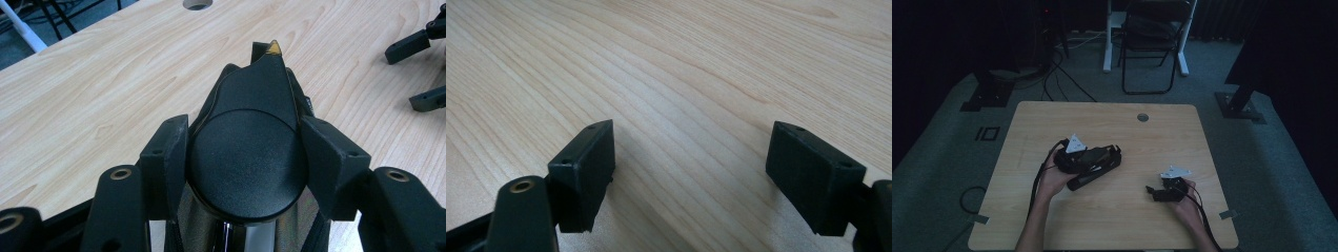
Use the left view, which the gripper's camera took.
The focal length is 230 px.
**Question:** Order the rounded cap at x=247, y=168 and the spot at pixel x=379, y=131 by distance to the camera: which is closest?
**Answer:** the rounded cap at x=247, y=168

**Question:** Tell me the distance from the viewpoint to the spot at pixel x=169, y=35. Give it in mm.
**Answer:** 327 millimetres

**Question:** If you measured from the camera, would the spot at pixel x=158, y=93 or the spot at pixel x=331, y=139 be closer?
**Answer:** the spot at pixel x=331, y=139

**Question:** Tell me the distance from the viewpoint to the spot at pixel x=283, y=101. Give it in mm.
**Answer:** 114 millimetres

